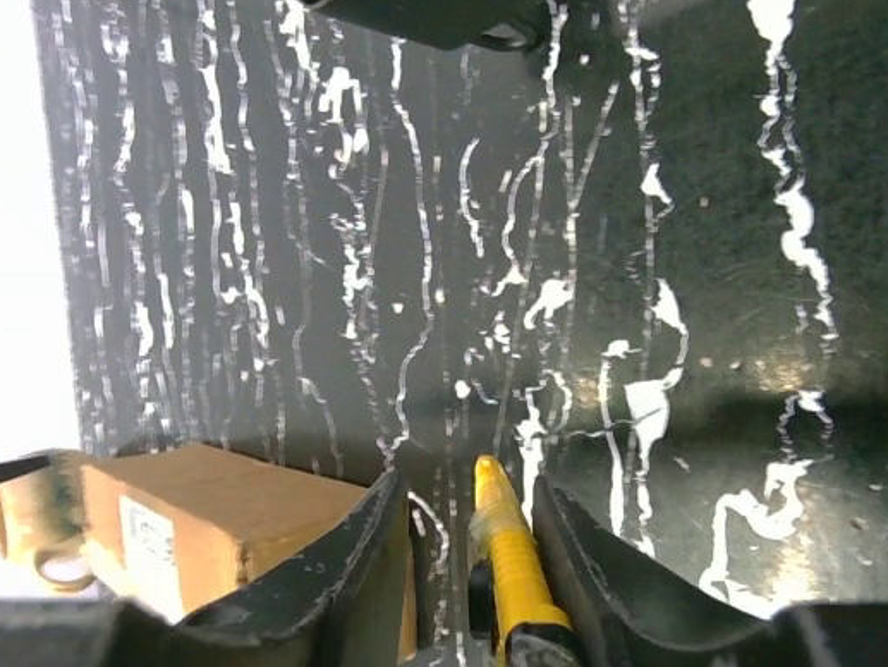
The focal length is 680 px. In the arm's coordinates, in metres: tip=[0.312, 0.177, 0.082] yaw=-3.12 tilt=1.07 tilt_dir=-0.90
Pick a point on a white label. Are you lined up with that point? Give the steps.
White label: at (148, 530)
Where the gripper would land if it went straight down: (650, 447)
Error right in the image ≈ -0.223 m
Error up in the image ≈ -0.057 m
Image right, in the arm's axes = (cos(yaw), sin(yaw)) = (cos(-3.12), sin(-3.12)) = (-1.000, -0.022)
Image up, in the arm's axes = (-sin(yaw), cos(yaw)) = (0.022, -1.000)
Move = error right · image right + error up · image up = -0.223 · (-1.000, -0.022) + (-0.057) · (0.022, -1.000) = (0.222, 0.062) m
Target = tip + move = (0.312, 0.177) + (0.222, 0.062) = (0.534, 0.239) m
Length of the move = √(0.222² + 0.062²) = 0.230 m
Lined up (within 0.02 m)? 0.230 ≥ 0.02, so no
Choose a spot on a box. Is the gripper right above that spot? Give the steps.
Box: at (232, 513)
Where the gripper would land if it went straight down: (650, 447)
Error right in the image ≈ -0.155 m
Error up in the image ≈ -0.038 m
Image right, in the arm's axes = (cos(yaw), sin(yaw)) = (cos(-3.12), sin(-3.12)) = (-1.000, -0.022)
Image up, in the arm's axes = (-sin(yaw), cos(yaw)) = (0.022, -1.000)
Move = error right · image right + error up · image up = -0.155 · (-1.000, -0.022) + (-0.038) · (0.022, -1.000) = (0.154, 0.041) m
Target = tip + move = (0.312, 0.177) + (0.154, 0.041) = (0.466, 0.218) m
Length of the move = √(0.154² + 0.041²) = 0.159 m
Lined up (within 0.02 m)? 0.159 ≥ 0.02, so no
